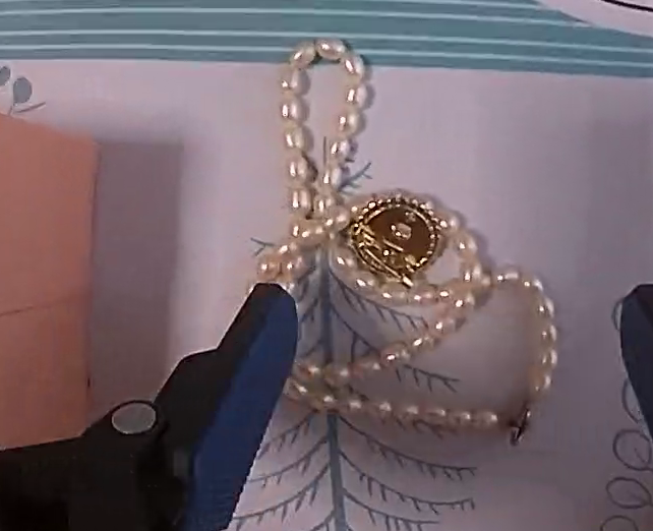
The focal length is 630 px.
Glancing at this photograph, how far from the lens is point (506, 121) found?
13.9 cm

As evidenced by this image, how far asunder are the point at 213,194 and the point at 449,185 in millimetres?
55

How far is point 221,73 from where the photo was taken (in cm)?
14.2

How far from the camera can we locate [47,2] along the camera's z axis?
145mm

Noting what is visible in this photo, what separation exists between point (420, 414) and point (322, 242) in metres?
0.05

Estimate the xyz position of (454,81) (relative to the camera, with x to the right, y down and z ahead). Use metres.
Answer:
(0.029, -0.043, 0.139)

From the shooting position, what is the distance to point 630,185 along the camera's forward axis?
0.453 ft

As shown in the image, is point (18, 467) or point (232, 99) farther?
point (232, 99)

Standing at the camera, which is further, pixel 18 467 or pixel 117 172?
pixel 117 172

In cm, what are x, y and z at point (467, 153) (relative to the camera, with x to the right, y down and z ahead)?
(3.2, -2.6, 14.0)

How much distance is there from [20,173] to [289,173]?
61mm

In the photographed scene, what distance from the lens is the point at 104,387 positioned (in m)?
0.15

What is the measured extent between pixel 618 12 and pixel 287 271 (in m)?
0.10

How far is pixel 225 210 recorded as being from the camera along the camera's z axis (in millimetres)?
145

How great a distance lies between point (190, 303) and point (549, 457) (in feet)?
0.31

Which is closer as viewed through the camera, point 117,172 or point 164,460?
point 164,460

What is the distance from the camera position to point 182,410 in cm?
9.0

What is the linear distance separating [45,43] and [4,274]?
0.228ft

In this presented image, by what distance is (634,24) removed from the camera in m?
0.13

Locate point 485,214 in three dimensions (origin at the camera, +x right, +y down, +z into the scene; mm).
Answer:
(37, -12, 141)

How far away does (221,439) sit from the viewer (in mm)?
89
